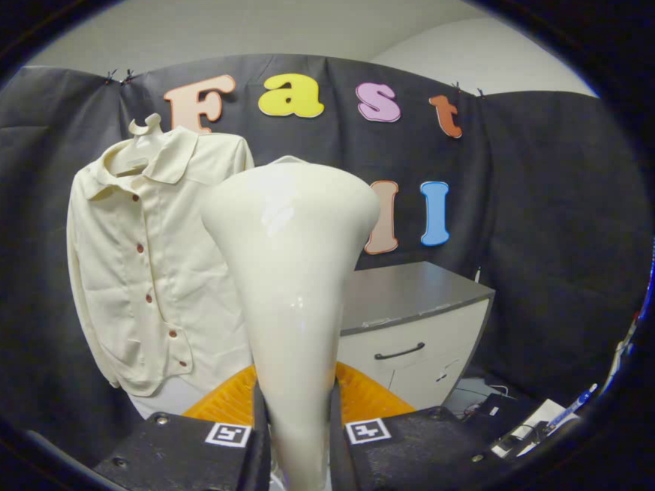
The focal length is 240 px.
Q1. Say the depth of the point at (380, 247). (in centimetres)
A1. 90.4 cm.

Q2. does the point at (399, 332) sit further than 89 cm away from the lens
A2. No.

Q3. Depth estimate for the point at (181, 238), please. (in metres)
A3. 0.346 m.

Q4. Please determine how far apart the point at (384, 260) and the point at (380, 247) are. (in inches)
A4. 2.4 in.

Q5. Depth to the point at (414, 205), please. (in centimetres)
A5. 89.5 cm.

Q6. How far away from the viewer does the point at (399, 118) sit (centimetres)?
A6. 81.5 cm.

